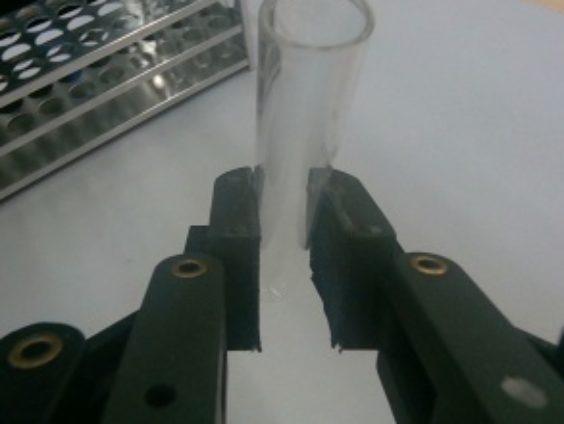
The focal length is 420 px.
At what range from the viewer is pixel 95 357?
63 mm

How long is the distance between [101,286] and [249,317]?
0.609 ft

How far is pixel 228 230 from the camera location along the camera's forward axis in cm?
8.0

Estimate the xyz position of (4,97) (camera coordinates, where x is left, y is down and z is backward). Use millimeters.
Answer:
(166, -68, -236)

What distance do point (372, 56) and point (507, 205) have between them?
16.4 cm

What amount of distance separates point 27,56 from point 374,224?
273 mm

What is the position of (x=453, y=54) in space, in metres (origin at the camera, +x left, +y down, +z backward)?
(-0.135, -0.124, -0.338)

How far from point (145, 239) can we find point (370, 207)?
0.197m

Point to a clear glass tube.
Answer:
[308, 112]

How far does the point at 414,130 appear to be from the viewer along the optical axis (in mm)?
293

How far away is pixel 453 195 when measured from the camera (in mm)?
258

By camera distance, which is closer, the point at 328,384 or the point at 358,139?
the point at 328,384

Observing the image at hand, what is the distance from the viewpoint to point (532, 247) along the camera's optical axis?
235 mm

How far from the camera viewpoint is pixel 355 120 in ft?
0.993

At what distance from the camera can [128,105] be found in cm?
30.8

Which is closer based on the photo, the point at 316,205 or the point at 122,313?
the point at 316,205

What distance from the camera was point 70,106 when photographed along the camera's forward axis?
272 mm

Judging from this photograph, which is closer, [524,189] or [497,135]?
[524,189]
